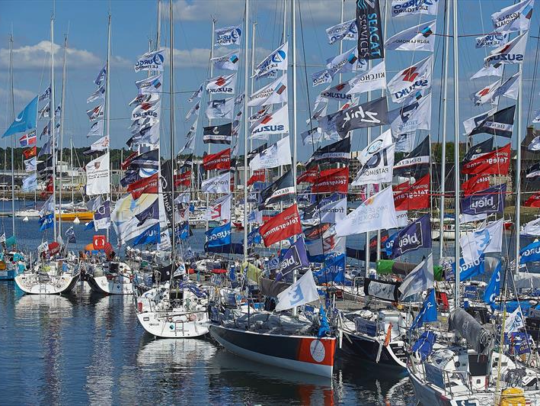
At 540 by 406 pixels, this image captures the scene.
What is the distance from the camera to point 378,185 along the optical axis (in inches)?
1817

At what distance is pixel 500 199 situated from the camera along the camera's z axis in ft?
143

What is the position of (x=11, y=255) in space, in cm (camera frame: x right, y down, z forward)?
(-2258, 456, 7787)

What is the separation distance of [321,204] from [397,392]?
20136 mm

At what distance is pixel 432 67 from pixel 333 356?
1487 cm

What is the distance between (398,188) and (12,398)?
2445 cm

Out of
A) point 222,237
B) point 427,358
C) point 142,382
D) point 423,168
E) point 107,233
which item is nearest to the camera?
point 427,358

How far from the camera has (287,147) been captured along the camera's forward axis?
4278 cm

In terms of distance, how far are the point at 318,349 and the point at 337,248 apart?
45.8 feet

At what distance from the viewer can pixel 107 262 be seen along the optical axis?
6874 centimetres

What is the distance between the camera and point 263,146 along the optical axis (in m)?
60.8

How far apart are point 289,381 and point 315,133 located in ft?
90.9

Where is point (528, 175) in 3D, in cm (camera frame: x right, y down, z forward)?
(1502, -157, 5179)

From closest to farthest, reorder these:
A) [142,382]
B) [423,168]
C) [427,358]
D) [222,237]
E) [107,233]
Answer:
[427,358] < [142,382] < [423,168] < [222,237] < [107,233]

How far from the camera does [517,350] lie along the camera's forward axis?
109 feet

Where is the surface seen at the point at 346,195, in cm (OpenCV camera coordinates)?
(418, -40, 4888)

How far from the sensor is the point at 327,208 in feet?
164

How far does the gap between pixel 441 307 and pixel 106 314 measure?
2272 centimetres

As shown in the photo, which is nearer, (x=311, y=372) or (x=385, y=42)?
(x=311, y=372)

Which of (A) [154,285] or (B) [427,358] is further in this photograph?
(A) [154,285]

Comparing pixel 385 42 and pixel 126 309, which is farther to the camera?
pixel 126 309

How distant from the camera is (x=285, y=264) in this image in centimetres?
3934

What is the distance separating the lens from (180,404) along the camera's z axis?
3534 centimetres
